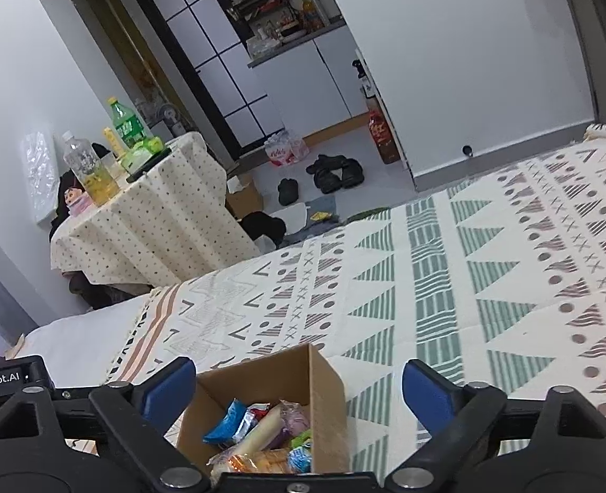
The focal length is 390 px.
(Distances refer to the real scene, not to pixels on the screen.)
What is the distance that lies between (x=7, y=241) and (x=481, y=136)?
2.096 metres

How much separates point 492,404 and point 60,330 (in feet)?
4.270

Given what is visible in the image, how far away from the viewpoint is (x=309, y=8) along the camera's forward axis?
8.717ft

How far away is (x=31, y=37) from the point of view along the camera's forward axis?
1361 mm

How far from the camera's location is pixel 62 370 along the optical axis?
2.747ft

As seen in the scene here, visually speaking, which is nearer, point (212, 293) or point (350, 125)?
point (212, 293)

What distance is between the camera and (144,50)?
2.932 m

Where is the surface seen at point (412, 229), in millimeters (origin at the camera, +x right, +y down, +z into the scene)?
(182, -30, 641)

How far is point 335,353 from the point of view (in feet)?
1.619

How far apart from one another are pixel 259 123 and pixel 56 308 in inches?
91.66

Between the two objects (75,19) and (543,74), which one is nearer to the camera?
(543,74)

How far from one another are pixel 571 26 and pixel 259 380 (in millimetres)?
1677

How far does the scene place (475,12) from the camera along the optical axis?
3.920 feet

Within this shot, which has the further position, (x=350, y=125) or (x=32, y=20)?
(x=350, y=125)

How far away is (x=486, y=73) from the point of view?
1.325m

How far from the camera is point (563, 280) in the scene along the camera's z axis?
0.395m

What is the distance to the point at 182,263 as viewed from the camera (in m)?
1.044

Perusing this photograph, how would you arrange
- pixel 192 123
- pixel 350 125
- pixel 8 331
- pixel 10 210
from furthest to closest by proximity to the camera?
pixel 192 123 → pixel 350 125 → pixel 8 331 → pixel 10 210

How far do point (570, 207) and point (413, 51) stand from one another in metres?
1.098

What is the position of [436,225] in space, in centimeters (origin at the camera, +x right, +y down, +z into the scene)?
(21.7, -3.6, 61.7)

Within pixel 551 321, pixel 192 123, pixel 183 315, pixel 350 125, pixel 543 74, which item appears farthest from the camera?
pixel 192 123

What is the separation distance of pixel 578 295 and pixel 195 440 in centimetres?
45.4

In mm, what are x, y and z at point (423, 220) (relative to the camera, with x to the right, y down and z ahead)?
(203, -46, 646)
